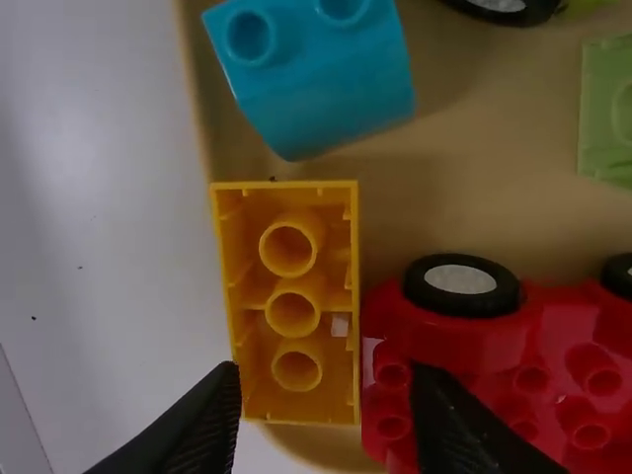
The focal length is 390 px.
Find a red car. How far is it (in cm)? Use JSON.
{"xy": [513, 341], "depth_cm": 7.8}
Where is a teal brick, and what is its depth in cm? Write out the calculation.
Location: (321, 74)
Opposite edges: (232, 92), (402, 28)
Size in the image = sqrt((402 - 232)^2 + (92 - 28)^2) = 182 px
True size: about 3.3 cm
Depth = focal length * true size / size in the image = 390 * 3.3 / 182 = 7.1 cm
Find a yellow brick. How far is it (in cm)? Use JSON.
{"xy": [294, 248], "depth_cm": 8.9}
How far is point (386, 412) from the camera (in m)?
0.09
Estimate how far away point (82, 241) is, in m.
0.12
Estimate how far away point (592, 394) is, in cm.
8.4
